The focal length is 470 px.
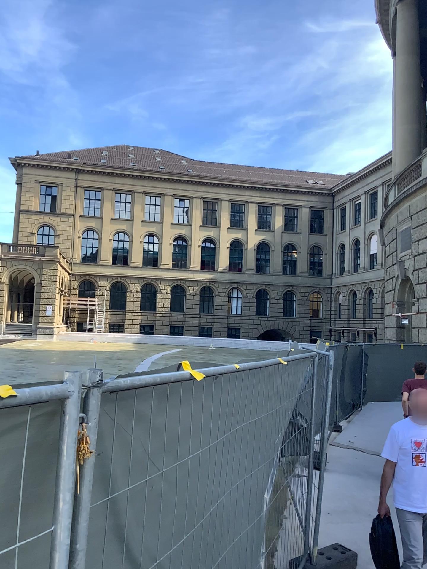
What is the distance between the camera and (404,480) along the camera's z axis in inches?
143

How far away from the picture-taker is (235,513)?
2902 mm

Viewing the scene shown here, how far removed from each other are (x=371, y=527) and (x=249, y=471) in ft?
5.57

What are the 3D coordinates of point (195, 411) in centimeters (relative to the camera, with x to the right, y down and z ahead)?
(-7, 59, 209)

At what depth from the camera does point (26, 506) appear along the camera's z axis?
3.99 ft

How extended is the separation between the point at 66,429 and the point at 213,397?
1166 mm

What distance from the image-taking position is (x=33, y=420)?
1.11 m

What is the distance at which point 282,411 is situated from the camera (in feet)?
10.6

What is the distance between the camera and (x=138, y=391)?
5.02 feet

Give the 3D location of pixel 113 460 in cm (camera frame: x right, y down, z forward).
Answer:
(-30, 56, 145)

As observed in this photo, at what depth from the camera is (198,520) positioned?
2275mm

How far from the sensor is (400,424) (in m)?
3.69

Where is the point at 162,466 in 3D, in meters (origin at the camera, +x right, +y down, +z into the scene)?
(-0.20, 0.75, 1.89)

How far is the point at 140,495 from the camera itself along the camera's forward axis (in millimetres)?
1851
